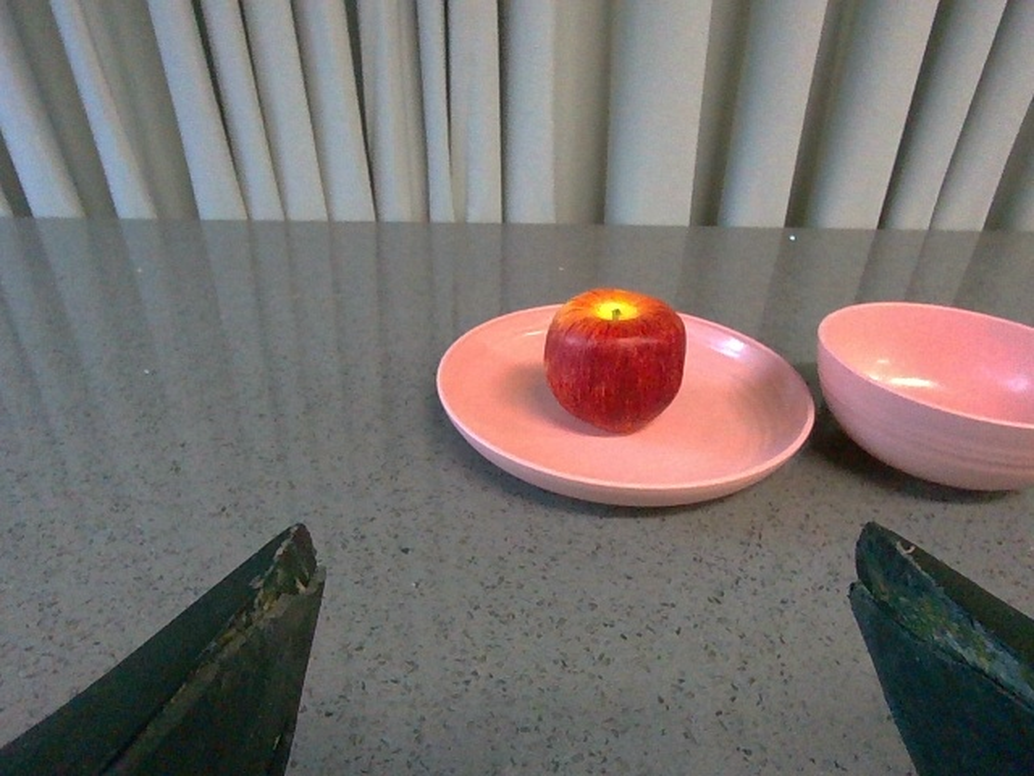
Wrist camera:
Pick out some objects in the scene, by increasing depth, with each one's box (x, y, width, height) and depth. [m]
red apple: [544, 288, 143, 145]; 0.299 m
pink plate: [438, 306, 376, 200]; 0.352 m
pink bowl: [818, 302, 216, 188]; 0.365 m
white curtain: [0, 0, 1034, 231]; 0.683 m

